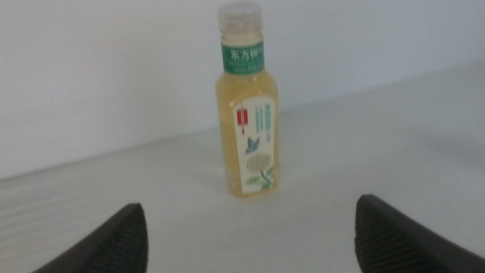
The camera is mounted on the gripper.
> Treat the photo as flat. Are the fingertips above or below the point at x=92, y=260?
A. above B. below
A
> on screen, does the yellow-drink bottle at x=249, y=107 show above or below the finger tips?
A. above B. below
A
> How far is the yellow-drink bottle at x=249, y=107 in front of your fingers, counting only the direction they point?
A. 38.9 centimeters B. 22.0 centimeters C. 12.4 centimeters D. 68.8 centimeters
B
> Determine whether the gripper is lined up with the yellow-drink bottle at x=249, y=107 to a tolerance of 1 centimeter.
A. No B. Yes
A
